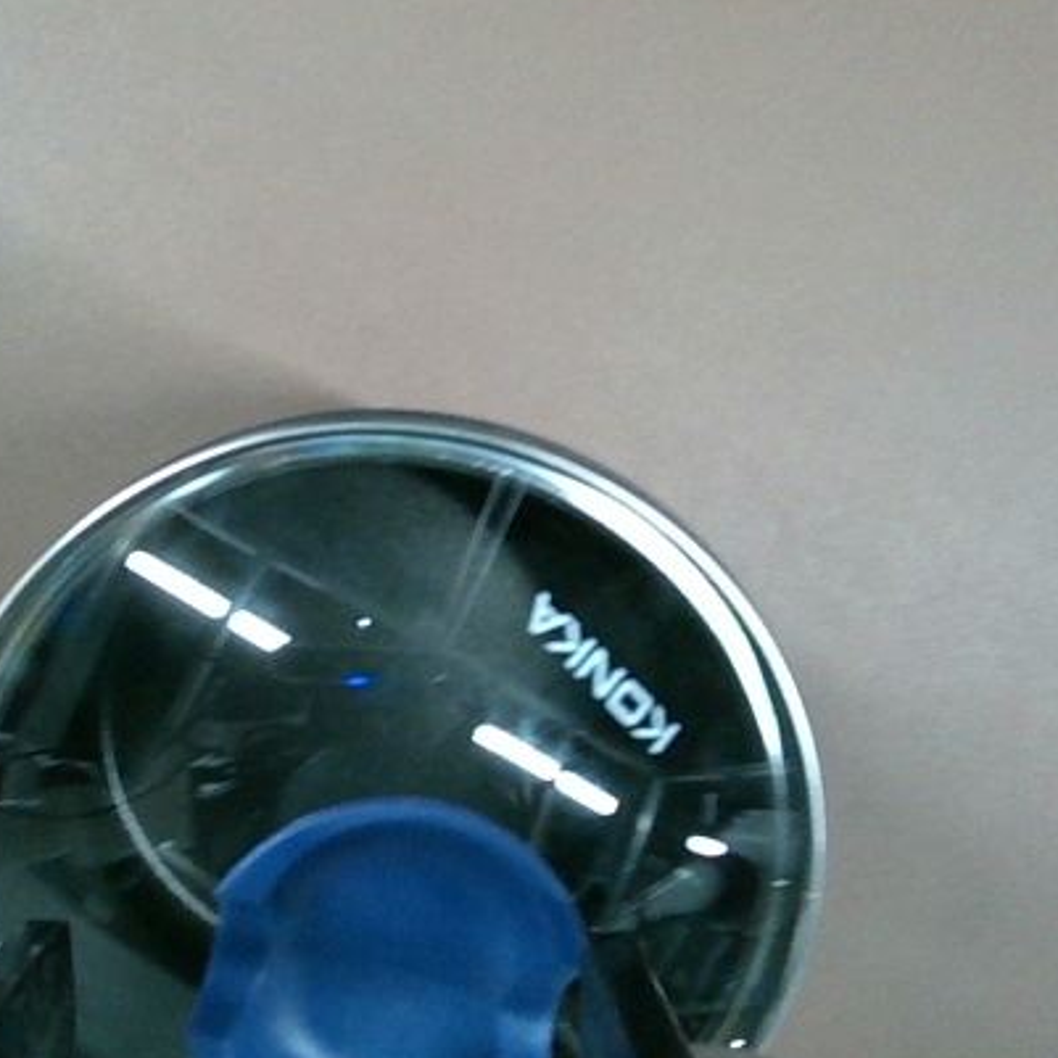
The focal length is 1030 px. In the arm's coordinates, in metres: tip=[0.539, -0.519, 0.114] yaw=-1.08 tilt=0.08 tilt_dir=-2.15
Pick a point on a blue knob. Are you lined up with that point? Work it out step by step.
Blue knob: at (389, 988)
Where the gripper would land: (326, 1002)
Gap right in the picture ~ 0.010 m
Gap up in the picture ~ 0.007 m
Picture right, in the arm's axes = (cos(yaw), sin(yaw)) = (cos(-1.08), sin(-1.08)) = (0.471, -0.882)
Picture up, in the arm's axes = (-sin(yaw), cos(yaw)) = (0.882, 0.471)
Move = gap right * picture right + gap up * picture up = 0.010 * (0.471, -0.882) + 0.007 * (0.882, 0.471) = (0.011, -0.006) m
Target = tip + move = (0.539, -0.519) + (0.011, -0.006) = (0.550, -0.525) m
Distance to move = sqrt(0.011**2 + (-0.006)**2) = 0.013 m
Lined up (within 0.02 m)? 0.013 < 0.02, so yes
